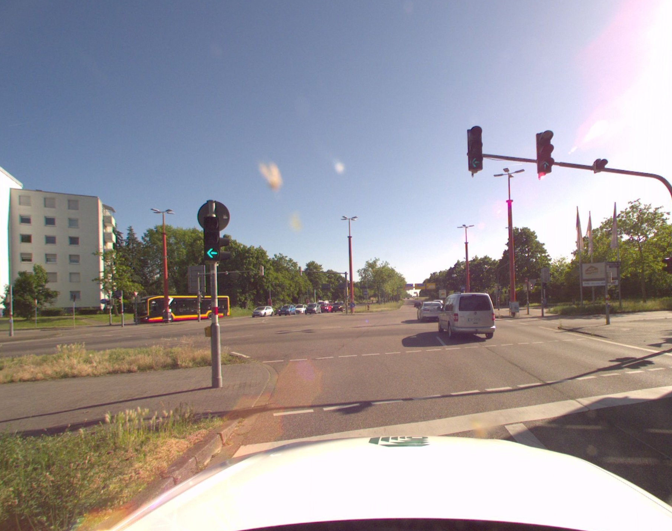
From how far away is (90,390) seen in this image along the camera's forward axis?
7631 mm

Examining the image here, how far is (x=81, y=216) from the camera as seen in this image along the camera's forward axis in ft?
211

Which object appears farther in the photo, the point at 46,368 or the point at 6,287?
the point at 6,287

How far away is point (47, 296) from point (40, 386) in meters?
50.9

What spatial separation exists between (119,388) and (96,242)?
6573 centimetres

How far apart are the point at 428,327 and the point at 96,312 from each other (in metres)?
55.8

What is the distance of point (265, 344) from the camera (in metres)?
14.1

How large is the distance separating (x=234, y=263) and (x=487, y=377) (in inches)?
2516

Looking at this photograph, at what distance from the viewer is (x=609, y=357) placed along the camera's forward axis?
26.9ft

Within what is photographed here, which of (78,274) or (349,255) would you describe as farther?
(78,274)

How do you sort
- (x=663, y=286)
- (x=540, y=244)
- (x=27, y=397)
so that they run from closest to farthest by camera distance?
(x=27, y=397) < (x=540, y=244) < (x=663, y=286)

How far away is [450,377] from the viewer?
6828 millimetres

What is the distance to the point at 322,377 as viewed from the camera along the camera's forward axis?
7.60 meters

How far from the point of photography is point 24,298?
49.4m

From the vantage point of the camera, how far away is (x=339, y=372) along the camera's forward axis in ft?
26.3

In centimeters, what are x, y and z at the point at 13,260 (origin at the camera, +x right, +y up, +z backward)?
(-4524, 26, -6067)

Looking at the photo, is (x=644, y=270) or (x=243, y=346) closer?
(x=243, y=346)

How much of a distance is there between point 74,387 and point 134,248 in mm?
88490

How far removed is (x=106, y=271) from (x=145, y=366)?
51.3 metres

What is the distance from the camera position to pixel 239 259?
6850 centimetres

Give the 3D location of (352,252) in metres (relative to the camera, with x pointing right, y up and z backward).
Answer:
(2.59, 1.65, -49.01)

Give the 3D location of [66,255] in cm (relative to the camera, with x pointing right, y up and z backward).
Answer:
(-3990, 105, -6291)

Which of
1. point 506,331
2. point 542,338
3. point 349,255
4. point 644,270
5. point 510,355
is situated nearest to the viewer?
point 510,355
